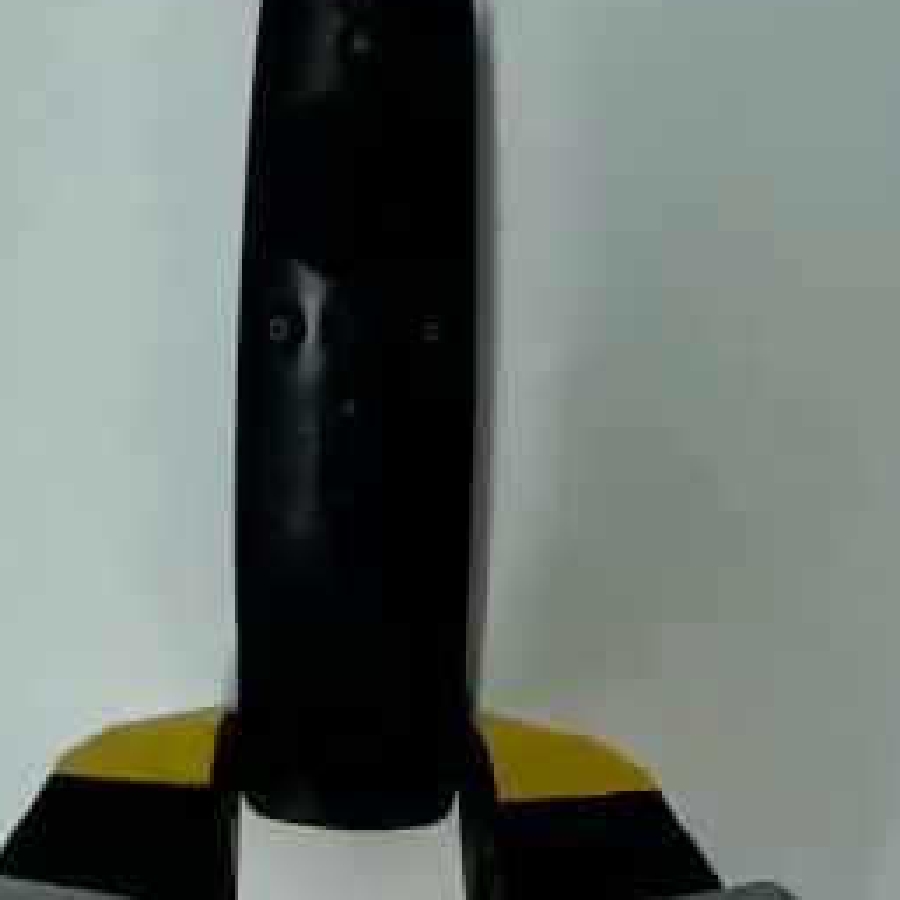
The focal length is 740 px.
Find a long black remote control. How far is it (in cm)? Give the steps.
Pixel: (351, 530)
Endpoints: (240, 389), (475, 393)
Size in the image = sqrt((475 - 240)**2 + (393 - 389)**2) = 235 px
Real size ~ 3.6 cm
Depth = focal length * real size / size in the image = 740 * 3.6 / 235 = 11.3 cm
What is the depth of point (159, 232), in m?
0.131
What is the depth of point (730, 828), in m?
0.121
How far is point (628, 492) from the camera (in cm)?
12.6
